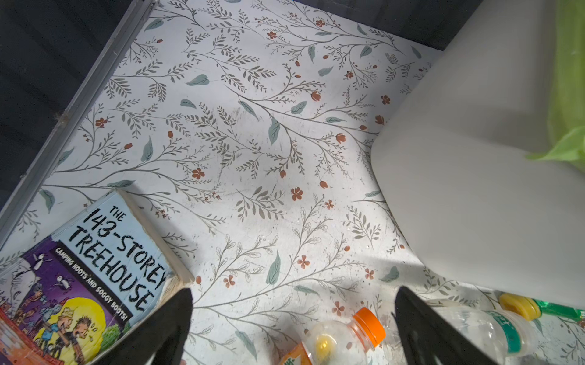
From the camera's view, would pushing the book @ [88, 283] on its left side make it slide toward the orange-capped bottle @ [336, 342]?
=> yes
Splitting the photo into two halves along a vertical line through the gripper, is the orange-capped bottle @ [336, 342] missing from the right or left part?
=> left
Which way does the book @ [88, 283] travel if it's shoved inward, toward the photo's middle, right or left?
=> right
